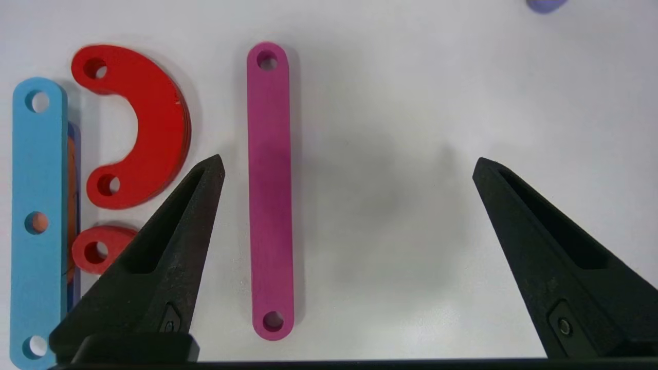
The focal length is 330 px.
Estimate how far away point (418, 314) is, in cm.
14.9
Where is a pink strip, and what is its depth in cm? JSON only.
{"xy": [270, 190], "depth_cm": 14.5}
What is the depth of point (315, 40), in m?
0.15
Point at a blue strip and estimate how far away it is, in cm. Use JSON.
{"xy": [36, 220], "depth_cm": 13.7}
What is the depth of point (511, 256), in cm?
9.8
